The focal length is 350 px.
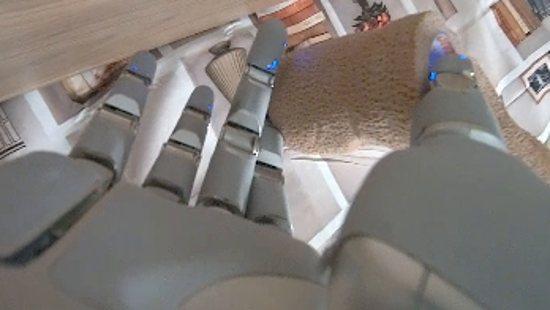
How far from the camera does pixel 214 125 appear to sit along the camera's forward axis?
1.798 feet

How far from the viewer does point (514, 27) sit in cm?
84.5

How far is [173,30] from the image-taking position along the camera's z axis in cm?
47.9

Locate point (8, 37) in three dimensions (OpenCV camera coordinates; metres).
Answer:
(-0.248, -0.101, 0.302)

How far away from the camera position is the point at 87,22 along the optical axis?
13.65 inches

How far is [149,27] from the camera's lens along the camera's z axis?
432 millimetres

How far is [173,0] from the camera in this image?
0.394m

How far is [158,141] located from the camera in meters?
0.506

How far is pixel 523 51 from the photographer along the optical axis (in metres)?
0.845

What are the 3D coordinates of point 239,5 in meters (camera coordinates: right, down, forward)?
(-0.055, -0.210, 0.515)

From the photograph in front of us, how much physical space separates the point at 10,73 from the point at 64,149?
0.410ft

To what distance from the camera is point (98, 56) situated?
0.437 m

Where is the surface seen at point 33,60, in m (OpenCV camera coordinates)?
(-0.268, -0.097, 0.364)
